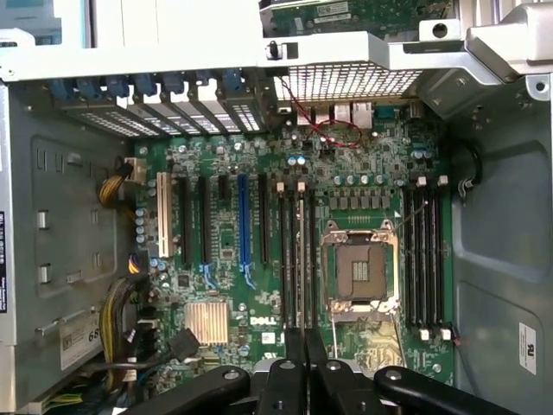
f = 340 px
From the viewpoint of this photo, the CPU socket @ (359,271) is 344 mm away.
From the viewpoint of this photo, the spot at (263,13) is 298 mm away.
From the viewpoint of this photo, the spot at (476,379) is 300 mm away.
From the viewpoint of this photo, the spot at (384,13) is 293 mm away.
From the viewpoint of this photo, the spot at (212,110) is 272 mm away.
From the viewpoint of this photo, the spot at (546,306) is 211 mm away.
